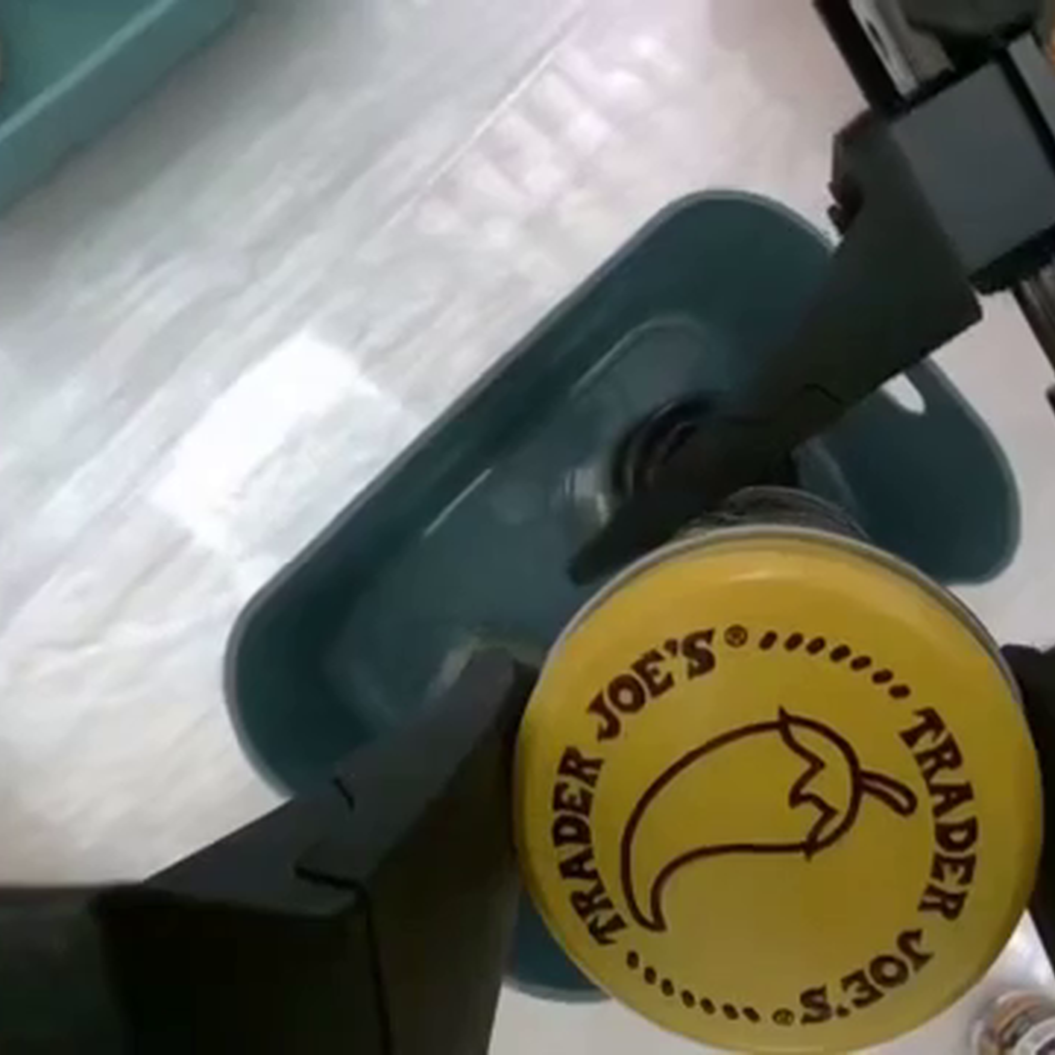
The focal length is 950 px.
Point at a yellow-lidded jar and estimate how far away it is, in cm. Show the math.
Location: (772, 801)
Endpoints: (554, 645), (1007, 943)
Span in the image = √((1007 − 554)² + (943 − 645)²) = 542 px
Actual span ≈ 4.7 cm
Distance from the camera = focal length × actual span ÷ span in the image = 950 × 4.7 ÷ 542 = 8.2 cm
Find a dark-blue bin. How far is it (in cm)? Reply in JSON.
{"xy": [411, 628], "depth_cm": 30.6}
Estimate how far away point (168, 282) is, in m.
0.293
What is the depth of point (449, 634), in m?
0.311
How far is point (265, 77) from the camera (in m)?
0.299
